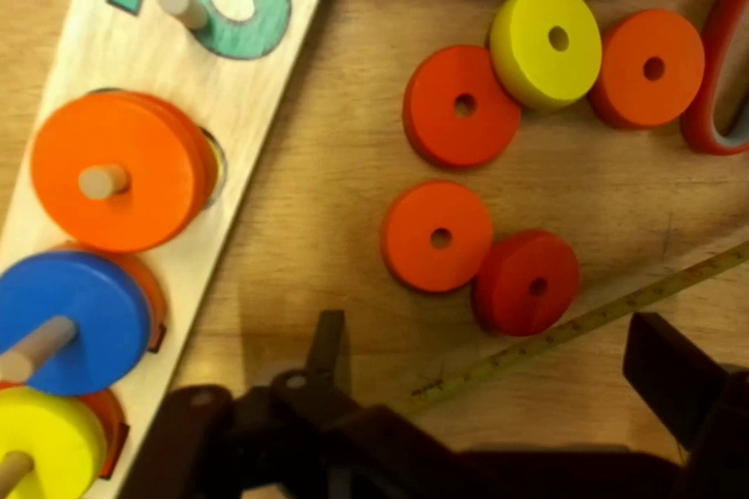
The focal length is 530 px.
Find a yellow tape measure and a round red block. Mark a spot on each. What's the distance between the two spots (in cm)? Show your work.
Yellow tape measure: pixel (694, 272), depth ≈ 18.4 cm
Round red block: pixel (520, 308), depth ≈ 17.1 cm
Gap in the image plane ≈ 6.5 cm
Depth gap = 18.4 - 17.1 = 1.3 cm
Total distance = √(gap in the image plane² + depth gap²) = √(6.5² + 1.3²) = 6.6 cm
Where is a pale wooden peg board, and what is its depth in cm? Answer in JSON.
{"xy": [197, 243], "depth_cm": 14.7}
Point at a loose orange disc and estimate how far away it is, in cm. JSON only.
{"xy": [645, 97], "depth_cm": 16.8}
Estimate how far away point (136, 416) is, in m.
0.160
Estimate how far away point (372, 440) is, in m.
0.088
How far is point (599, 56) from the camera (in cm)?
16.2
